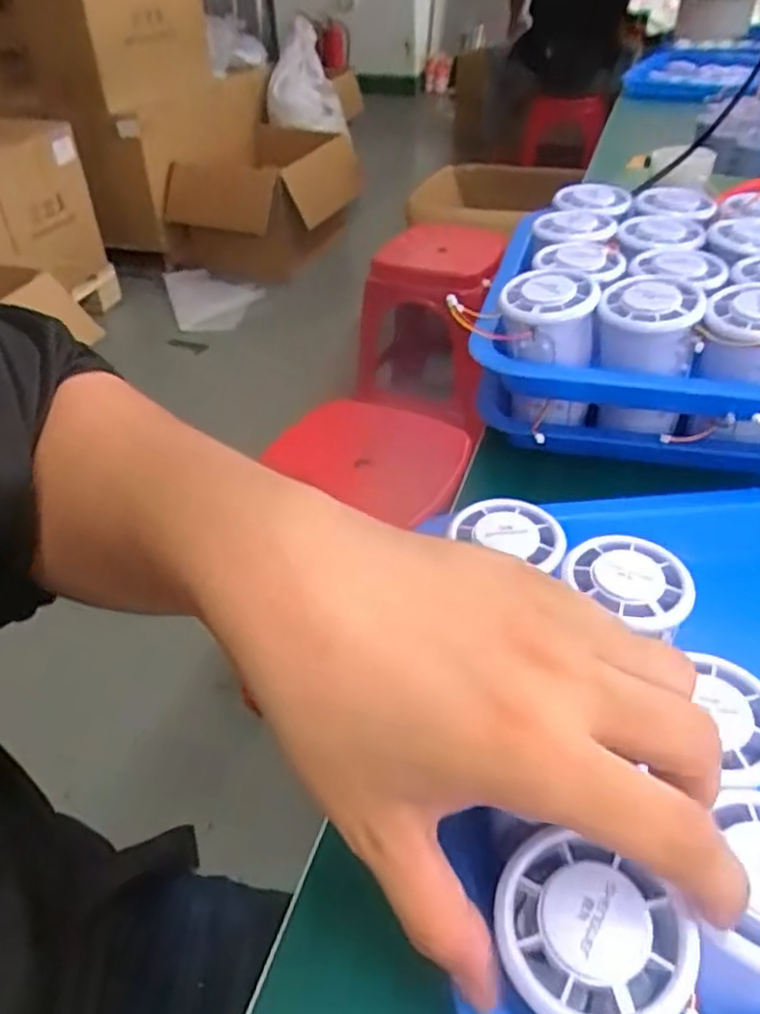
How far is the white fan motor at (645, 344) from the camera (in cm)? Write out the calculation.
Opposite edges: (651, 275), (651, 435)
True span ≈ 9.5 cm
Span in the image = 435 − 275 = 160 px
Focal length ≈ 710 px
Depth = focal length × true span / span in the image = 710 × 9.5 / 160 = 42.2 cm
